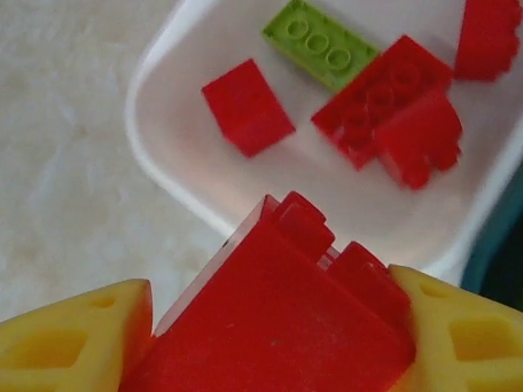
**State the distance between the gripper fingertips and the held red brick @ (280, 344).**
26 mm.

